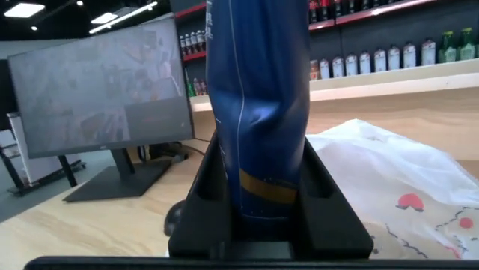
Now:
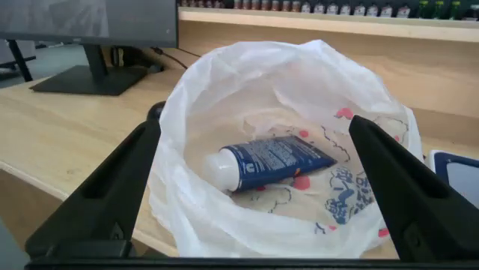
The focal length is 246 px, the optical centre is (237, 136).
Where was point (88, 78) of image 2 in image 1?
[116, 179]
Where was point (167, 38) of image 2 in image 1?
[183, 131]
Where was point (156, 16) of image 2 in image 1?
[170, 112]
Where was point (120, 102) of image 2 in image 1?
[142, 204]
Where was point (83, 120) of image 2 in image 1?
[104, 232]
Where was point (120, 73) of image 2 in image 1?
[146, 169]
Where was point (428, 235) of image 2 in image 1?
on the gripper
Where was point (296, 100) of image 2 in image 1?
hidden
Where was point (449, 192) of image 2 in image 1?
on the gripper
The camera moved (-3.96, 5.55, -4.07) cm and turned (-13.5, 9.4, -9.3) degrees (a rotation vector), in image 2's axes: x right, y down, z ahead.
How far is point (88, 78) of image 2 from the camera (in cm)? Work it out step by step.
Same point in image 1: (116, 179)
Lens distortion: small
With the camera's turn undone = (116, 179) rotated by (13.5, -9.4, 9.3) degrees = (60, 97)
Disparity in x = 60 - 88 = -28 px
Pixels from centre = 60 - 237 = -177 px
Depth = (focal length * move right - pixels from centre * move ahead) / disparity = (246 * (-3.96) - (-177) * (-4.07)) / (-28) = (-974.16 - 720.39) / (-28) = -1694.55 / (-28) = 60.5 cm
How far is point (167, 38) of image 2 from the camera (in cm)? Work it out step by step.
Same point in image 1: (183, 131)
Lens distortion: small
With the camera's turn undone = (183, 131) rotated by (13.5, -9.4, 9.3) degrees = (142, 57)
Disparity in x = 142 - 167 = -25 px
Pixels from centre = 142 - 237 = -95 px
Depth = (focal length * move right - pixels from centre * move ahead) / disparity = (246 * (-3.96) - (-95) * (-4.07)) / (-25) = (-974.16 - 386.65) / (-25) = -1360.81 / (-25) = 54.4 cm
